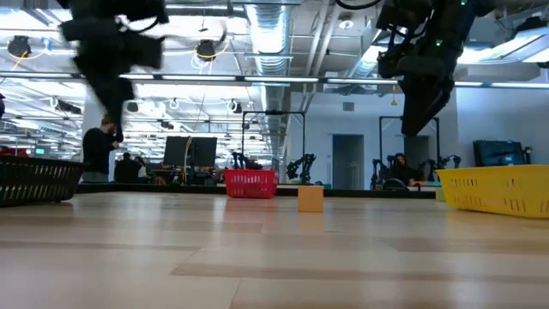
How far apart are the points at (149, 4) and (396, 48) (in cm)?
37.3
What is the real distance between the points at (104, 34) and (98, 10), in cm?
10.5
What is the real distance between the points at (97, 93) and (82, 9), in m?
0.130
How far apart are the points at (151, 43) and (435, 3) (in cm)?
43.1
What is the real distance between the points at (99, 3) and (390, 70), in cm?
44.9
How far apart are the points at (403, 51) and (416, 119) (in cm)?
10.7
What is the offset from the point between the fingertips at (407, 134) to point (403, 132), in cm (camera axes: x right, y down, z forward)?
-1.7, -0.1, -2.5
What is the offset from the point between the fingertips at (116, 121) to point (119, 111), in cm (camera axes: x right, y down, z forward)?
-1.1, -1.9, 2.8
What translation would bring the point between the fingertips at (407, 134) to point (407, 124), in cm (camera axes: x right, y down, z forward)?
-1.4, -1.2, -3.1
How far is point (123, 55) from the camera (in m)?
0.359
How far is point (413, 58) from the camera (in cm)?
36.1
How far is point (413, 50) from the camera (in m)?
0.421
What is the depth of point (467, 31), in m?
0.398
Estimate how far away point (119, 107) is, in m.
0.420
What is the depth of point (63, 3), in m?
0.417
